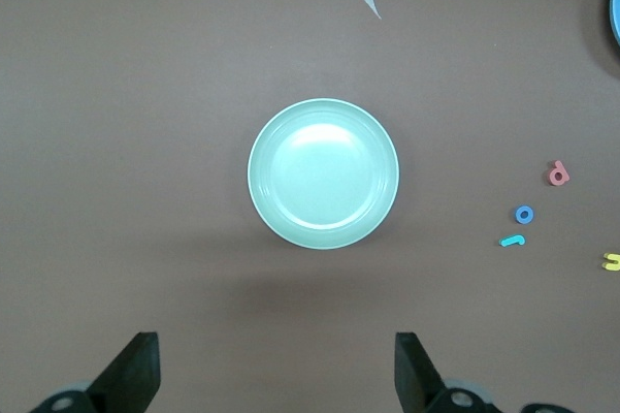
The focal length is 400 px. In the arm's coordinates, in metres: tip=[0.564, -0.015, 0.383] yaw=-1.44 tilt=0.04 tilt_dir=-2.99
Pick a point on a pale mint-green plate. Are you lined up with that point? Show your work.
Pale mint-green plate: at (324, 163)
Spot straight below the gripper: (295, 200)
Error right in the picture: about 0.040 m
Error up in the picture: about 0.049 m
Picture right, in the arm's axes = (cos(yaw), sin(yaw)) = (cos(-1.44), sin(-1.44)) = (0.130, -0.991)
Picture up, in the arm's axes = (-sin(yaw), cos(yaw)) = (0.991, 0.130)
Move = error right * picture right + error up * picture up = 0.040 * (0.130, -0.991) + 0.049 * (0.991, 0.130) = (0.054, -0.033) m
Goal = tip + move = (0.564, -0.015) + (0.054, -0.033) = (0.618, -0.048) m
Distance to move = sqrt(0.054^2 + (-0.033)^2) = 0.063 m
Lined up (within 0.02 m)? 0.063 >= 0.02, so no
